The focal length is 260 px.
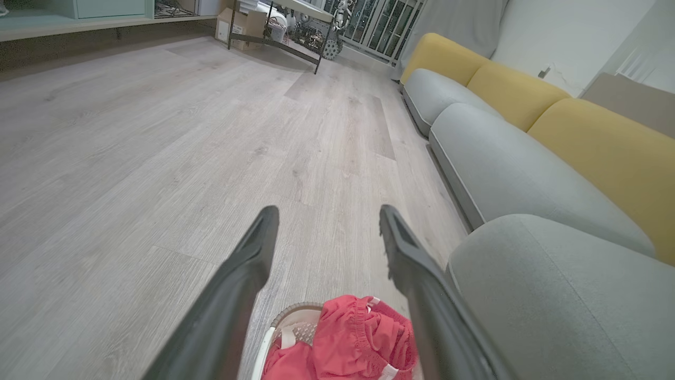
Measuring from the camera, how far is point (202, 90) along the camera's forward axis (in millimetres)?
1267

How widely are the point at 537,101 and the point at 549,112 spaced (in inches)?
5.44

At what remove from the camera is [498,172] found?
103.9cm

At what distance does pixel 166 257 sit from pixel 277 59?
6.587ft

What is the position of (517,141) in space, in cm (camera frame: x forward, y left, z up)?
(120.9, -86.7, 18.6)

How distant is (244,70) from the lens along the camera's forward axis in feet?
5.600

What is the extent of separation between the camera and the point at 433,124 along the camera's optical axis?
1785 mm

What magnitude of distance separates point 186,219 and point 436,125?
158.0cm

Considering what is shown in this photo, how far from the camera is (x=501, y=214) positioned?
923 millimetres

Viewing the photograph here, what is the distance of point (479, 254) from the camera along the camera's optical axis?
2.062ft

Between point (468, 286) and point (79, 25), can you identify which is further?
point (79, 25)

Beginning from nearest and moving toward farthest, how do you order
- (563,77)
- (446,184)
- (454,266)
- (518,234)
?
(518,234) → (454,266) → (446,184) → (563,77)

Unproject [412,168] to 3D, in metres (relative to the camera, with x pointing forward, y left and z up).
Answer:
(1.445, -0.433, 0.071)

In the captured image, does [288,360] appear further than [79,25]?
No

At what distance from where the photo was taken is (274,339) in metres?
0.414

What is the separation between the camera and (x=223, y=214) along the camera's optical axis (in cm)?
72.5

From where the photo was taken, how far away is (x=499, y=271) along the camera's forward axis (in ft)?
1.831

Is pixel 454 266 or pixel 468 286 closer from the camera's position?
pixel 468 286

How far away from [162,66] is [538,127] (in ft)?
7.534

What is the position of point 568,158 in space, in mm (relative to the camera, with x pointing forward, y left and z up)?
(1380, -1293, 122)

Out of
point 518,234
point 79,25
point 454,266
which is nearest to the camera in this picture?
point 518,234

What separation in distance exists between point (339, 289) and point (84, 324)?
513 millimetres

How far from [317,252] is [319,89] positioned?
5.016 feet
